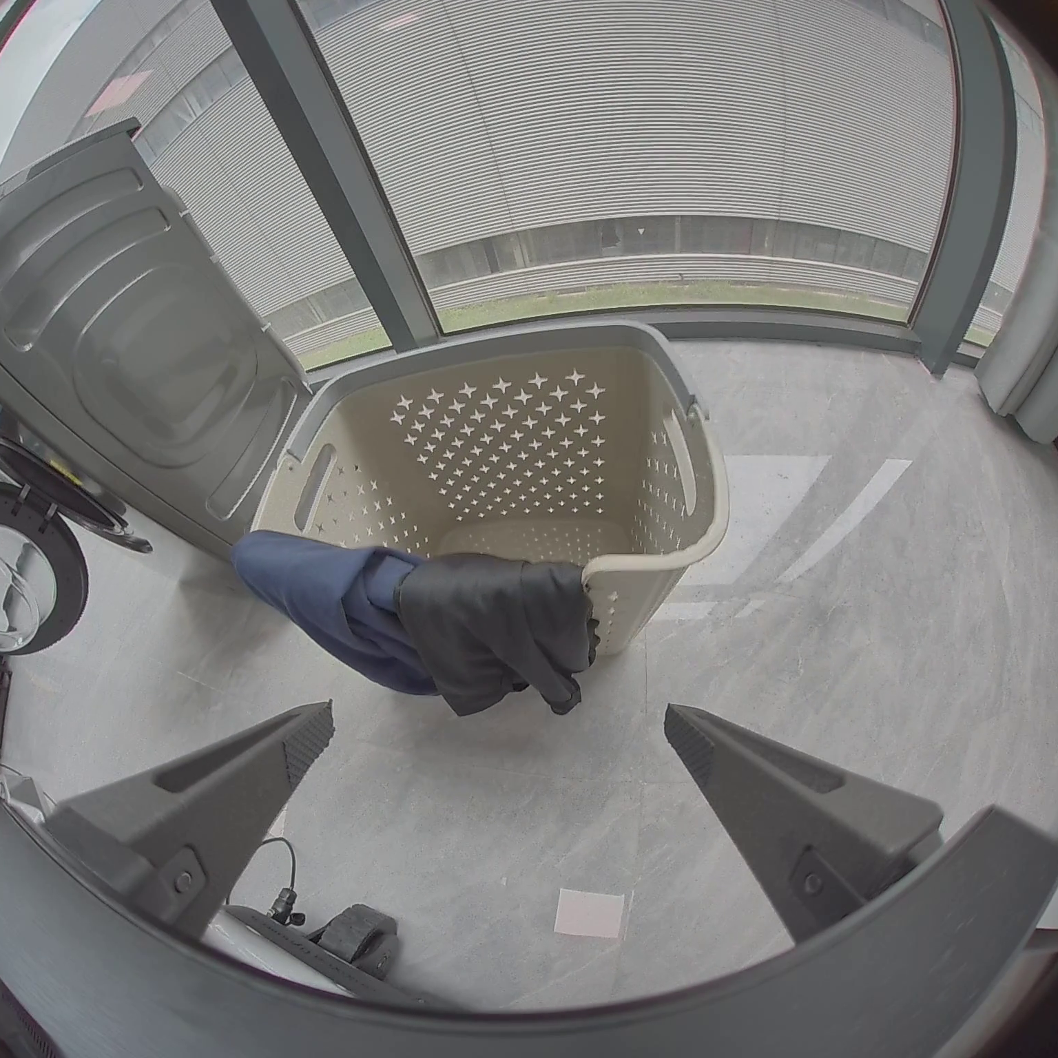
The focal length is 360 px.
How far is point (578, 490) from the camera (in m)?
0.534
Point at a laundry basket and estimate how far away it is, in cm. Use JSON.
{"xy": [550, 442], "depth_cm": 44.8}
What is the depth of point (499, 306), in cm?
86.1
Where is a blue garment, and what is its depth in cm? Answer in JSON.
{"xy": [339, 593], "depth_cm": 23.7}
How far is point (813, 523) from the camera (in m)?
0.481
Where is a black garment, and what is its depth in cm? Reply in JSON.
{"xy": [490, 626], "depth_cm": 23.8}
